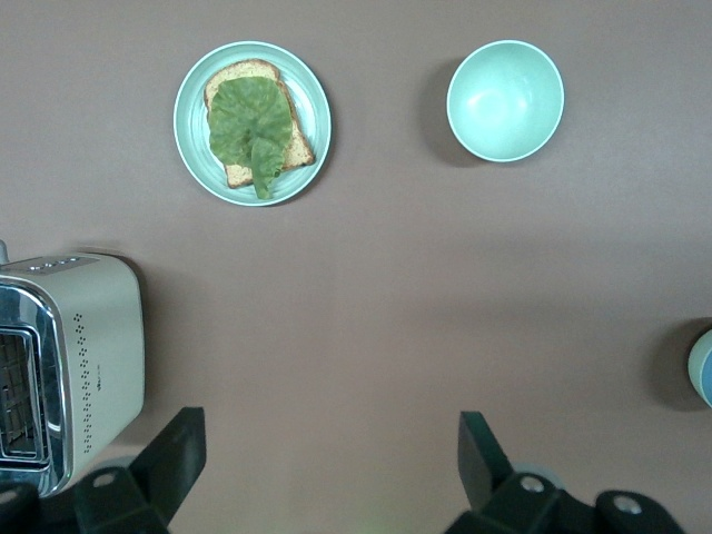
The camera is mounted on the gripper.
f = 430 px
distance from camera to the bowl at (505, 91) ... 54 cm
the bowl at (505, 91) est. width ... 13 cm
